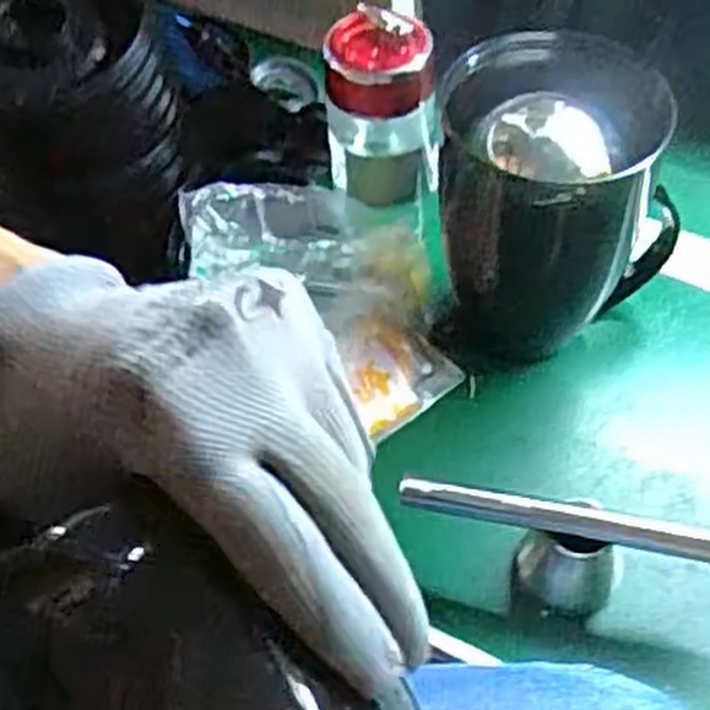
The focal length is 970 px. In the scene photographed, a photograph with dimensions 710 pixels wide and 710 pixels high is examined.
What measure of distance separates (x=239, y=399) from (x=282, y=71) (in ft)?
2.088

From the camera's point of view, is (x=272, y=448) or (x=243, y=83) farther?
(x=243, y=83)

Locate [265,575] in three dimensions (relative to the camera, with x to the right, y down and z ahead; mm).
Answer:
(-22, 53, 234)

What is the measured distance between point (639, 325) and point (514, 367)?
97mm

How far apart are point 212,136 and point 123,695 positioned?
0.611 meters

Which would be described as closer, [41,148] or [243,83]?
[41,148]

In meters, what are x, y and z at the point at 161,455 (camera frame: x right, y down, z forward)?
(-0.044, 0.023, 0.223)

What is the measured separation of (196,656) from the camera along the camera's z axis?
0.800 ft

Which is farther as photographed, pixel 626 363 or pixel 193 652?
pixel 626 363

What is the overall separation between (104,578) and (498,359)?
1.580 ft

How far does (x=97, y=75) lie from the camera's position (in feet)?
2.136

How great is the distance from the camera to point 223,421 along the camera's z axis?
8.86 inches

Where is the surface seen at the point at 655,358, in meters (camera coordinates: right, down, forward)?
(0.213, 0.003, 0.679)

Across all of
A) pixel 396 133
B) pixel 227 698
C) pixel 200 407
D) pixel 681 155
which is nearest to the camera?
pixel 200 407

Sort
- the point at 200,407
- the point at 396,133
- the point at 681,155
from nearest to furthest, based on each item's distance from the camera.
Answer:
the point at 200,407 → the point at 396,133 → the point at 681,155

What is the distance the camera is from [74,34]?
2.167ft

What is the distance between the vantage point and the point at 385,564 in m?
0.241

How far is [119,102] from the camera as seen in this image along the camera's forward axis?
26.14 inches

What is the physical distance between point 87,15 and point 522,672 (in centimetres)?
49.2

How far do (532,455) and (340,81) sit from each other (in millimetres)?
264

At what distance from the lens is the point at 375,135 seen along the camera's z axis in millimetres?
641

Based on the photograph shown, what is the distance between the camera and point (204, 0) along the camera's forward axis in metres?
0.885

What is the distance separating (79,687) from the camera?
0.248 meters
